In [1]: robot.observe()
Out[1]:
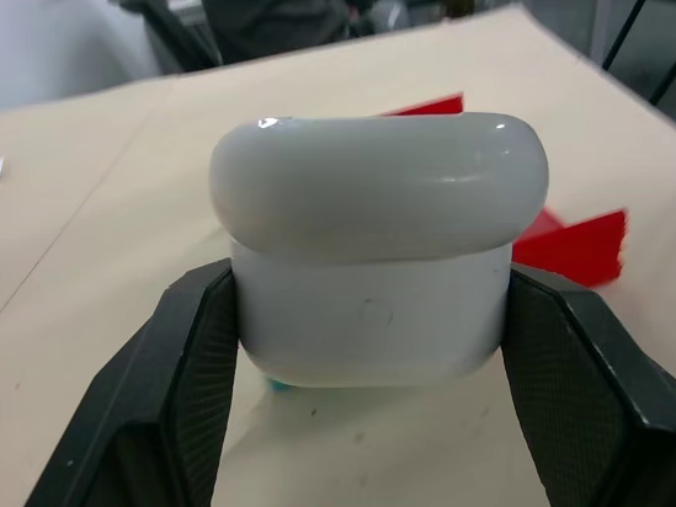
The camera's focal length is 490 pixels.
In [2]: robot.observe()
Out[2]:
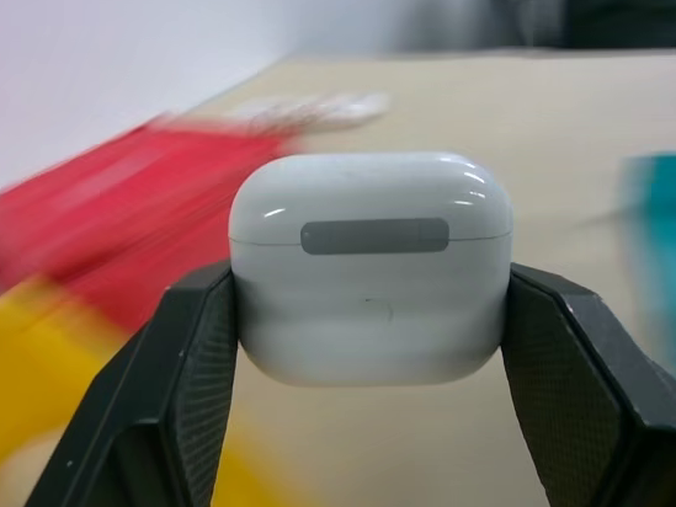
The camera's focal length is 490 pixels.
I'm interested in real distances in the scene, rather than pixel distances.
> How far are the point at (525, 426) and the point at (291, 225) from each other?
About 5 cm.
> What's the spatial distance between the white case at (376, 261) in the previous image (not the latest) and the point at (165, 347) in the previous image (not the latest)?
About 3 cm.
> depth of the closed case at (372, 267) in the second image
About 8 cm.
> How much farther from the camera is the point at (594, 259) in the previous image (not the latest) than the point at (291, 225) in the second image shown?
13 cm.
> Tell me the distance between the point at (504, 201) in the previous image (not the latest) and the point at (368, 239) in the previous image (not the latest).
About 2 cm.
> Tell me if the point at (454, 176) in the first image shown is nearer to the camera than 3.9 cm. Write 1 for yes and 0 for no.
0
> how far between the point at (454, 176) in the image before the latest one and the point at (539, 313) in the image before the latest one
About 3 cm.
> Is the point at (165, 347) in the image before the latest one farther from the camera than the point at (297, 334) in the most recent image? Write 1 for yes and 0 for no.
0
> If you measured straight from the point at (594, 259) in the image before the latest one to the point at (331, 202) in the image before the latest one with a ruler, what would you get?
About 18 cm.
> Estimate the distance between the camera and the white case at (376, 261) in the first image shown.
About 8 cm.
